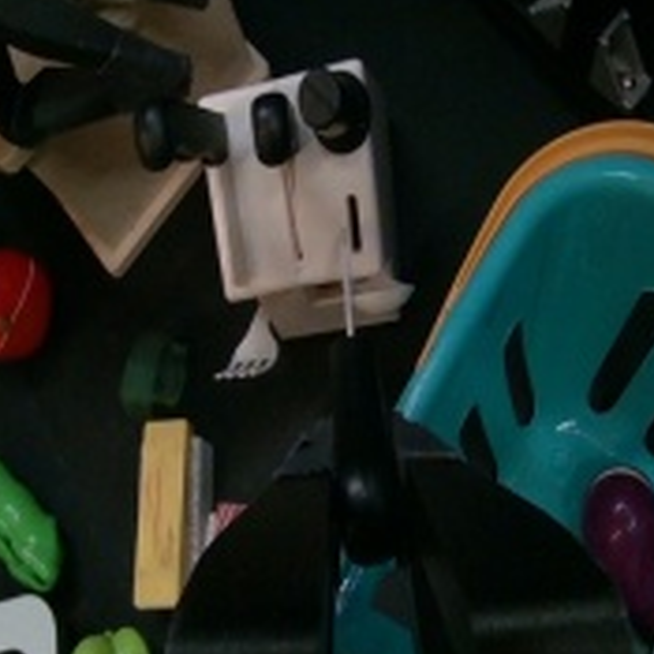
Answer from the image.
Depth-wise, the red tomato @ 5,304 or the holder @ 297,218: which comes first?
holder
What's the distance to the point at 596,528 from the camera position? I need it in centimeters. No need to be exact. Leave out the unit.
27
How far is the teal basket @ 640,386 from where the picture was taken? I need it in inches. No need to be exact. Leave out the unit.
11
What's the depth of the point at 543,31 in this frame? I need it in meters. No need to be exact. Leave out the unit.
0.34
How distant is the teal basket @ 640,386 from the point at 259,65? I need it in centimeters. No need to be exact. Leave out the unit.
27
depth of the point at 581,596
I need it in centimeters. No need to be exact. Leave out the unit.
7
